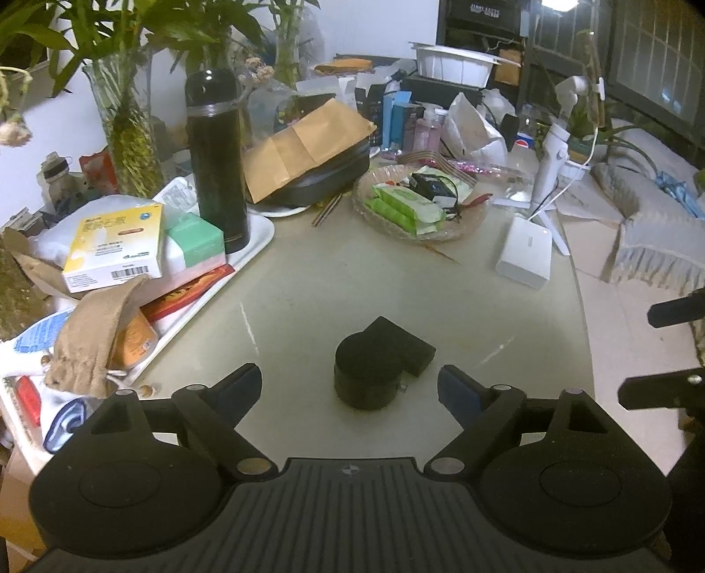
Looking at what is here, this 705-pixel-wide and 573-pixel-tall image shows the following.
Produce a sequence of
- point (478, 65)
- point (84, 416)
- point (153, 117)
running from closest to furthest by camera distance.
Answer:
point (84, 416) → point (153, 117) → point (478, 65)

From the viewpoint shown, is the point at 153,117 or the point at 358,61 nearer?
the point at 153,117

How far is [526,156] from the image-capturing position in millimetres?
907

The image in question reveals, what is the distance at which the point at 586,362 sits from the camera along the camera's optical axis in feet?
1.021

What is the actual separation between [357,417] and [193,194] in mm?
333

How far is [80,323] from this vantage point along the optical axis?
22.0 cm

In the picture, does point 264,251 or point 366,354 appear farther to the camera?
point 264,251

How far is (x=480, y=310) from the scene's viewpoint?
368 mm

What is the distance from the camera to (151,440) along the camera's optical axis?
62 mm

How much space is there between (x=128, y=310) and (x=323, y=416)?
0.660ft

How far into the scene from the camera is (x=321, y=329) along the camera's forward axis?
0.337 meters

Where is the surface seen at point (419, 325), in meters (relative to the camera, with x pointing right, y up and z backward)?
(0.075, -0.034, -0.348)

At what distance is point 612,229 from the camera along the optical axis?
1004 mm

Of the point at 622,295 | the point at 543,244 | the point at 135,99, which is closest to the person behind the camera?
the point at 135,99

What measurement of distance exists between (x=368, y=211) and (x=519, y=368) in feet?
1.018

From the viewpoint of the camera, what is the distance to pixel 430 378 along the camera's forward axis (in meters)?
0.296

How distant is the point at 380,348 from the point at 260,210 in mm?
320

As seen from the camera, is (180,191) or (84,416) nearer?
(84,416)

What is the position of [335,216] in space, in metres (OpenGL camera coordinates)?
(-0.021, 0.123, -0.508)

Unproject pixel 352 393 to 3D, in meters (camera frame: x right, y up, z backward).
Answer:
(0.002, -0.080, -0.256)

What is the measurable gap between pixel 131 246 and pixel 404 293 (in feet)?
1.008

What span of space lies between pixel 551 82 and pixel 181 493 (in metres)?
1.940

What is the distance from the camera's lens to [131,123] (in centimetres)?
31.7
